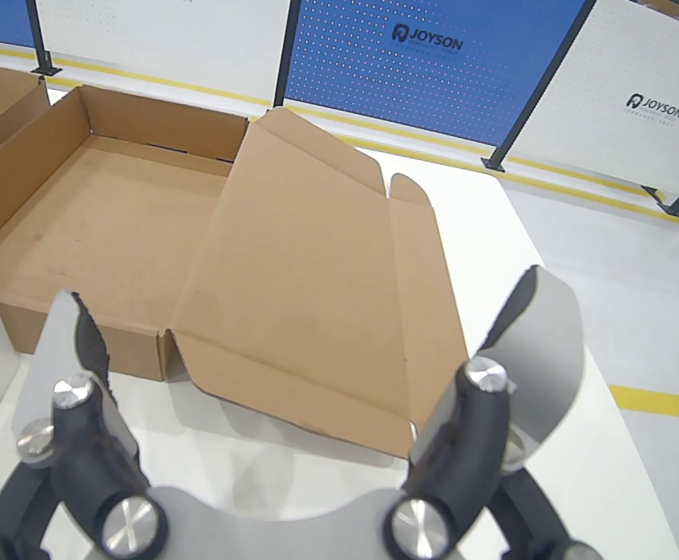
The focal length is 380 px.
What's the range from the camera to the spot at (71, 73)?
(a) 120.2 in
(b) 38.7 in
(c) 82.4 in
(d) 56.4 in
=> (c) 82.4 in
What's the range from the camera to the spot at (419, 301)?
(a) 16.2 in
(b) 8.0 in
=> (a) 16.2 in
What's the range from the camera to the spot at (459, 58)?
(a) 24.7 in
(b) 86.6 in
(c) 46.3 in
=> (b) 86.6 in
